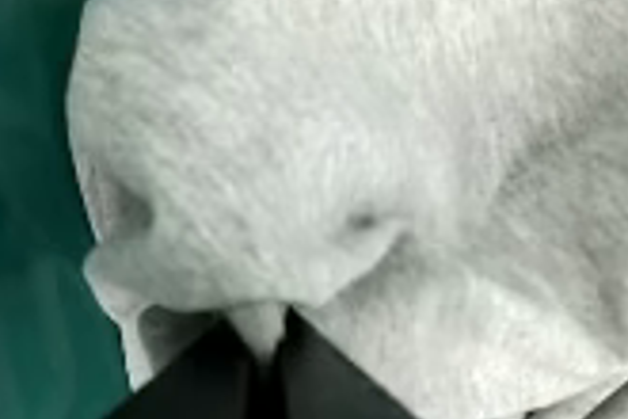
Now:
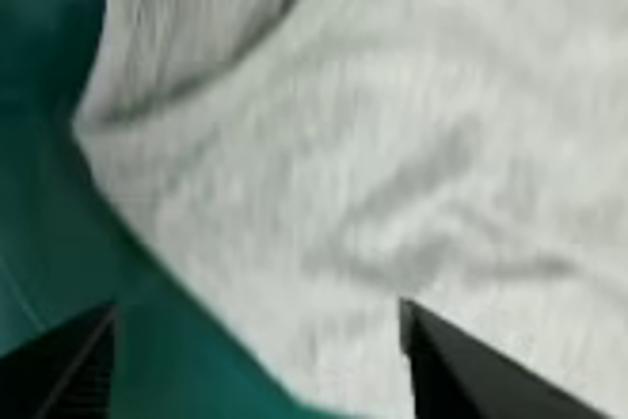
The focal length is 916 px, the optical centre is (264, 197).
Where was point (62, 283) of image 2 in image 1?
out of view
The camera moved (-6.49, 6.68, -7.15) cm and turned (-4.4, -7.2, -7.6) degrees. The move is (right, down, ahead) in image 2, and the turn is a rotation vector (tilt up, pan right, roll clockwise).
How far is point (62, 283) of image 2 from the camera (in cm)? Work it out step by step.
In image 1: out of view, so can't triangulate
Depth by eye ≈ 32.7 cm
